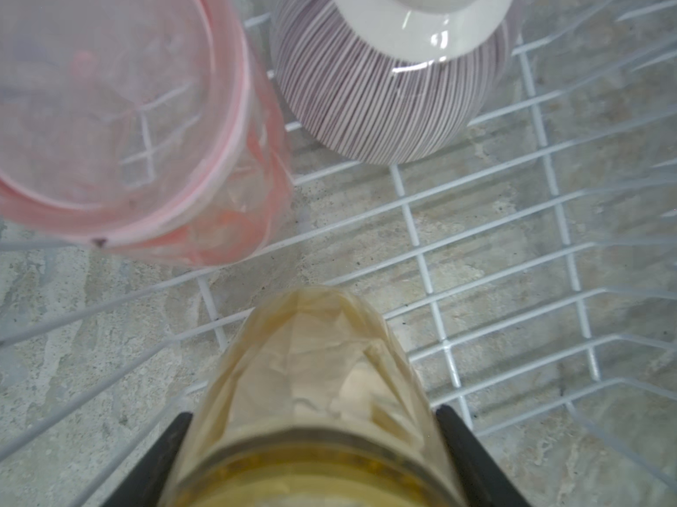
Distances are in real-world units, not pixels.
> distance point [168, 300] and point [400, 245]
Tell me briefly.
The Euclidean distance from point [168, 300] to point [400, 245] measures 0.140 m.
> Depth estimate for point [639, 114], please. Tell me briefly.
The picture puts point [639, 114] at a depth of 0.210 m.
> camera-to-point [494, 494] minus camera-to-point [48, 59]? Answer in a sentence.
From the viewpoint, point [494, 494] is farther than point [48, 59] by approximately 0.021 m.
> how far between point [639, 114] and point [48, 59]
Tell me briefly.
Going straight from point [639, 114] to point [48, 59] covers 0.293 m.
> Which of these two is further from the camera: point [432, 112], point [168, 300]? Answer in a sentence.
Between point [432, 112] and point [168, 300], the greater distance from the camera belongs to point [168, 300].
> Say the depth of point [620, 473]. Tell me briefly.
From the lens, point [620, 473] is about 0.216 m away.
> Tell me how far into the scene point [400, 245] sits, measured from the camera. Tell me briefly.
The z-distance from the camera to point [400, 245] is 0.183 m.
